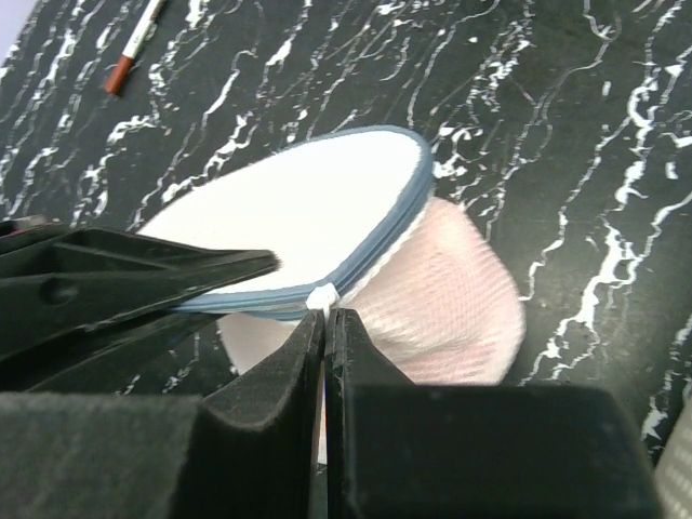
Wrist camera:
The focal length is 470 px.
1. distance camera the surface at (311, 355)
4.2 inches.
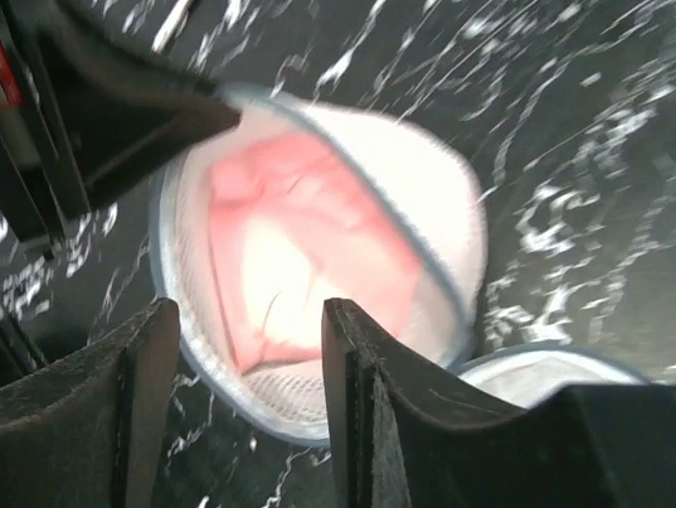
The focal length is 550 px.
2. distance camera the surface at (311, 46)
16.5 inches.
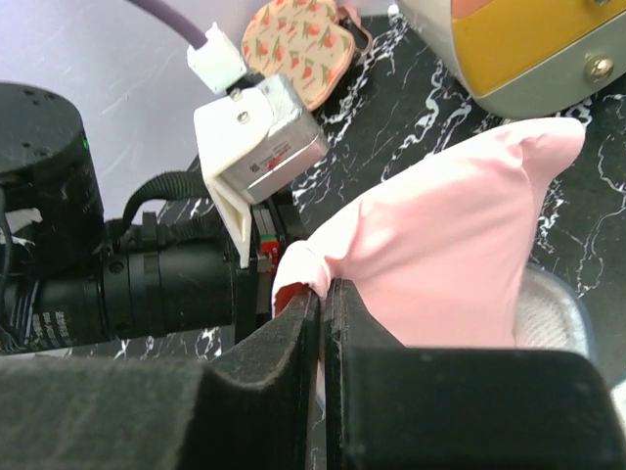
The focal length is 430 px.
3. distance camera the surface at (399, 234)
6.2 inches.
